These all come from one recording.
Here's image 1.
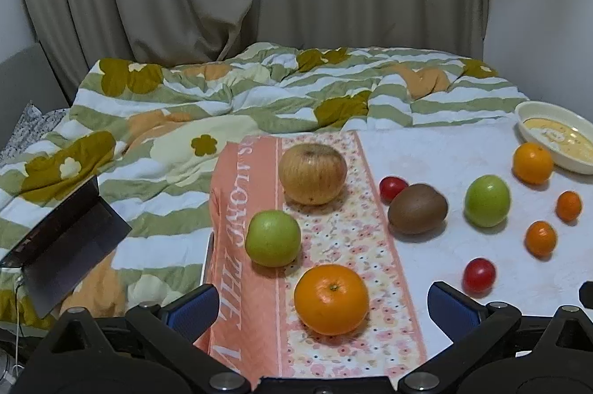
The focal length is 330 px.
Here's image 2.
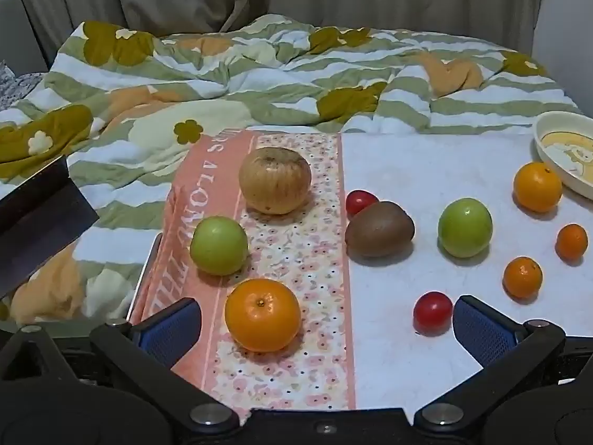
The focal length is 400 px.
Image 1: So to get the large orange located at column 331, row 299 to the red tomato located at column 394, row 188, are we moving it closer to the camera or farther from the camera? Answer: farther
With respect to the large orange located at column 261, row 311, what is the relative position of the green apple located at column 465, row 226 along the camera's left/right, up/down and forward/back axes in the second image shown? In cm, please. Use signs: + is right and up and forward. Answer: (17.0, 5.9, 6.2)
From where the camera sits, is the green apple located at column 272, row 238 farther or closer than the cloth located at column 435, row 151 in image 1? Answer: closer
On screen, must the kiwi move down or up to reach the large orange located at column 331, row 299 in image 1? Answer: down
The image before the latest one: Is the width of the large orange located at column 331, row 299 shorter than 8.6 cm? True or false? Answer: True.
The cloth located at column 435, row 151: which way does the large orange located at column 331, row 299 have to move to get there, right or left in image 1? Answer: right
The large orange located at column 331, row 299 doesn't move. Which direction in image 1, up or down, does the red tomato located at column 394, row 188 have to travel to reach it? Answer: down
